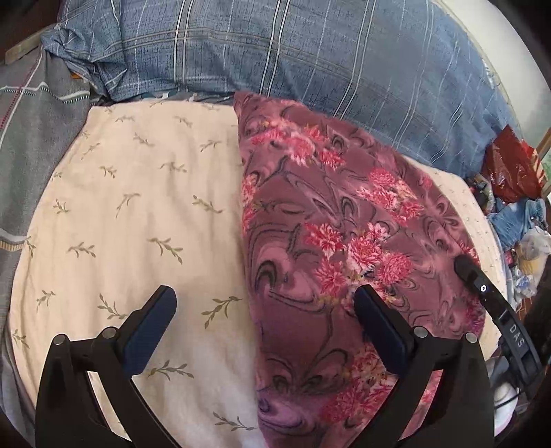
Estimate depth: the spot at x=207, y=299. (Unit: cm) 11.1 cm
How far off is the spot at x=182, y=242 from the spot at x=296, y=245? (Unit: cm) 7.0 cm
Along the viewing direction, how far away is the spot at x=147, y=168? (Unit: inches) 5.9 in
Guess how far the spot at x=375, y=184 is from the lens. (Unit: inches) 6.1 in
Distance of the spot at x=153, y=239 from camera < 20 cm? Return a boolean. true
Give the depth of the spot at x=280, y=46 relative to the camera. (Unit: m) 0.236 m
